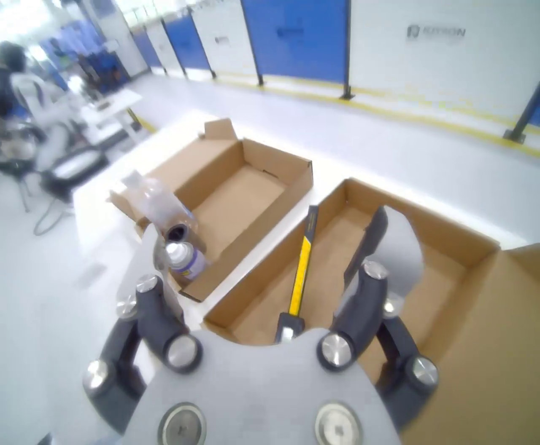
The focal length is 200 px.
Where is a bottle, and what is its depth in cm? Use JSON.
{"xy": [149, 195], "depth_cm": 33.7}
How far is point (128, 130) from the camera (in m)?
2.50
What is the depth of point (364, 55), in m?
1.81
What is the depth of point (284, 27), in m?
2.21
